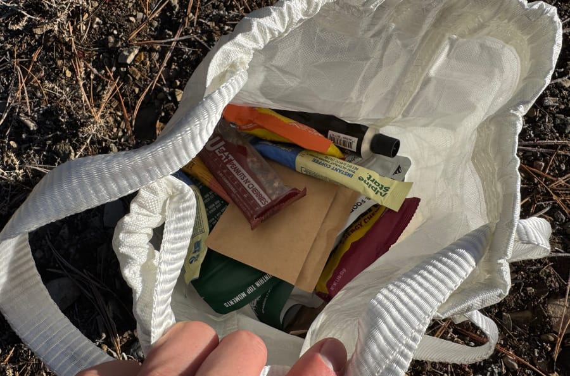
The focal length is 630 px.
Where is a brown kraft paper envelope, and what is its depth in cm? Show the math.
Pixel: (288, 231)
Edges: (227, 256), (355, 200)
Size in pixels = sqrt((355 - 227)^2 + (256 - 200)^2) = 140 px
Physical size ≈ 10.7 cm
Distance = focal length * physical size / size in pixels = 630 * 10.7 / 140 = 48.1 cm
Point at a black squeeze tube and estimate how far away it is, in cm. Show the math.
Pixel: (346, 130)
Edges: (274, 109), (397, 151)
Size in pixels = sqrt((397 - 274)^2 + (151 - 109)^2) = 130 px
Physical size ≈ 10.0 cm
Distance = focal length * physical size / size in pixels = 630 * 10.0 / 130 = 48.5 cm
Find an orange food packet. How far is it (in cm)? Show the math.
Pixel: (278, 128)
Edges: (225, 109), (342, 155)
Size in pixels = sqrt((342 - 225)^2 + (155 - 109)^2) = 126 px
Physical size ≈ 9.7 cm
Distance = focal length * physical size / size in pixels = 630 * 9.7 / 126 = 48.5 cm
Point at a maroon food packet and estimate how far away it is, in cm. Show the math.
Pixel: (246, 175)
Edges: (212, 135), (278, 211)
Size in pixels = sqrt((278 - 212)^2 + (211 - 135)^2) = 101 px
Physical size ≈ 7.7 cm
Distance = focal length * physical size / size in pixels = 630 * 7.7 / 101 = 48.0 cm
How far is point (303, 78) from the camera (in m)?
0.47
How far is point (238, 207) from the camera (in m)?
0.48
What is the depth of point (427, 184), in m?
0.50
